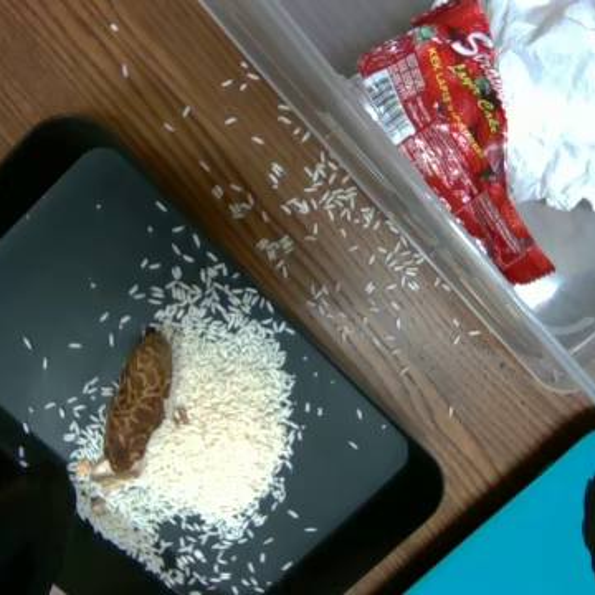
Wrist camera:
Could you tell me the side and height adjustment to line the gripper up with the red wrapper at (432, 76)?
45 millimetres to the right and 56 millimetres up, roughly.
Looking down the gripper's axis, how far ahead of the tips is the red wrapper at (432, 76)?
It's 195 millimetres.
